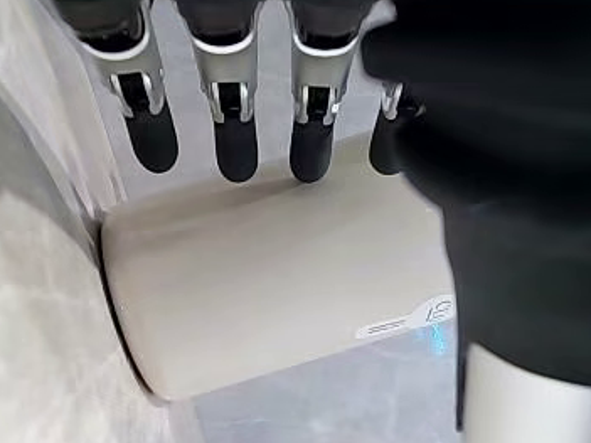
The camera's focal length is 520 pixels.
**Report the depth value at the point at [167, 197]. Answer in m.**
Roughly 0.179 m.

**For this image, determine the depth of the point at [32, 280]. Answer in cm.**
Estimated at 9.3 cm.

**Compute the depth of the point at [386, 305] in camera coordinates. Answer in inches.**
It's roughly 7.1 in from the lens.

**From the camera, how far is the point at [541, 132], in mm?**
The point at [541, 132] sits about 59 mm away.

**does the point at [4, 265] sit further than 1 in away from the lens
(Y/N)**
Y

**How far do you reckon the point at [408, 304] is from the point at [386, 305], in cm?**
Straight line: 0.8 cm.

